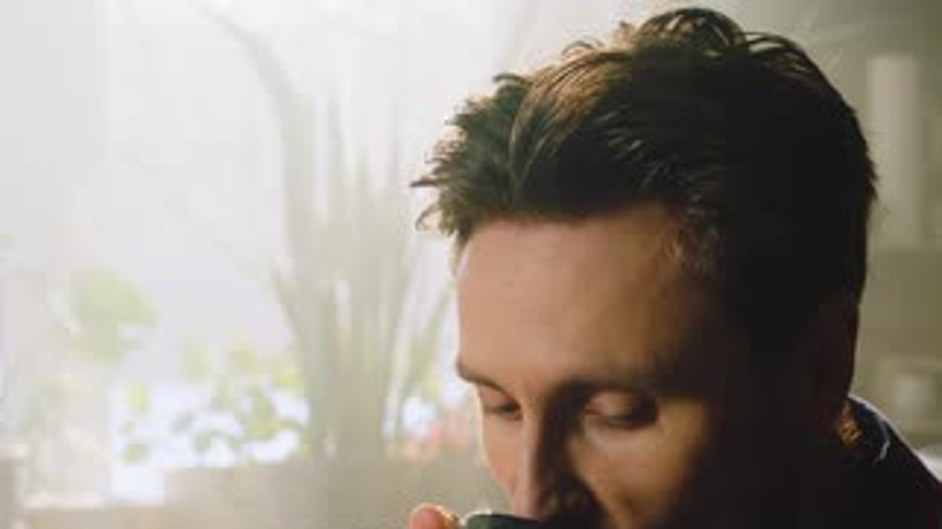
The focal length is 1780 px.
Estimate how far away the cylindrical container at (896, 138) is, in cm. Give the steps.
Opposite edges: (891, 53), (895, 245)
Actual size ≈ 38.9 cm
Apparent size = √((895 - 891)² + (245 - 53)²) = 192 px
Distance = focal length × actual size / apparent size = 1780 × 38.9 / 192 = 360.6 cm
